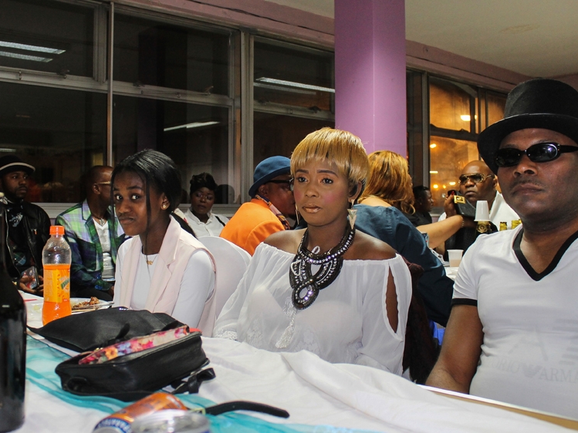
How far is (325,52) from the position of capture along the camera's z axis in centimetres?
702

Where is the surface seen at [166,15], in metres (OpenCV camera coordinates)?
(-1.31, -2.16, 5.64)

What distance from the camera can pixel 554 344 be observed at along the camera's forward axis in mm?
1366

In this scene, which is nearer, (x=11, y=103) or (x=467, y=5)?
(x=11, y=103)

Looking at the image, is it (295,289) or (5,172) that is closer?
(295,289)

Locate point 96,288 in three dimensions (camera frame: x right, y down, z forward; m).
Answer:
(-1.40, 0.52, 3.78)

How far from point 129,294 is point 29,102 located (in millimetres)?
3890

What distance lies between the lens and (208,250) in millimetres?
1962

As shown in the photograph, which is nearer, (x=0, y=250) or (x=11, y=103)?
(x=0, y=250)

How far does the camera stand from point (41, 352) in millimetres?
1202

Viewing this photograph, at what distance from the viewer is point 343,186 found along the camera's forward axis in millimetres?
1768

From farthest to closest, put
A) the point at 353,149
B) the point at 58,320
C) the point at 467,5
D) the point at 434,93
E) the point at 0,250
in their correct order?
the point at 434,93 > the point at 467,5 > the point at 353,149 > the point at 58,320 > the point at 0,250

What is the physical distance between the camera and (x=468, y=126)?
8.98 metres

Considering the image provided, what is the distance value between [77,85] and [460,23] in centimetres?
465

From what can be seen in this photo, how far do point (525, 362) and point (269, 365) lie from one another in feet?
2.30

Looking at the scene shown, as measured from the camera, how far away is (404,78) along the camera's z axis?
5295 millimetres

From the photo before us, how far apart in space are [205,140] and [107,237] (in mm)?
2514

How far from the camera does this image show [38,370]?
1.06m

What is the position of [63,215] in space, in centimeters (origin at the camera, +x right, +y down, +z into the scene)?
(-172, -1, 396)

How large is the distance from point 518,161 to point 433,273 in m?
0.78

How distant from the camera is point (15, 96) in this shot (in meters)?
4.93

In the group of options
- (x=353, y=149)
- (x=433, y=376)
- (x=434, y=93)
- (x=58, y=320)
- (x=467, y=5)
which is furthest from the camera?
(x=434, y=93)

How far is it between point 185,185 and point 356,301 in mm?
4763
